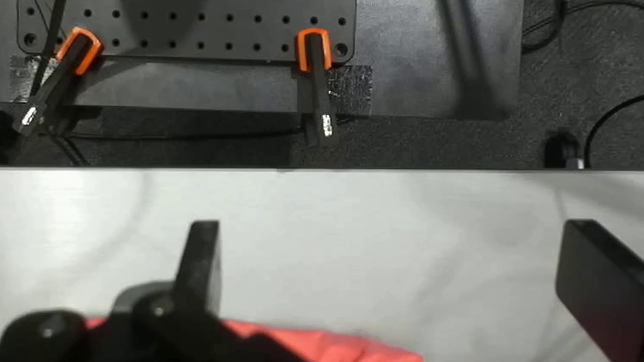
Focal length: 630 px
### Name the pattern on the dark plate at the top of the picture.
Rows of small round holes

### What is the depth value of the spot at column 370, row 334? Measure in inches. Round it.
26 inches

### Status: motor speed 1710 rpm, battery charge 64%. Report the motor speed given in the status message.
The motor speed is 1710 rpm.

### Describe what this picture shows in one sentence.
Dark gripper fingers reach over a pale, smooth surface with some red material at the bottom edge, while a dark perforated plate held by two orange-and-black clamps sits on a grey surface at the top.

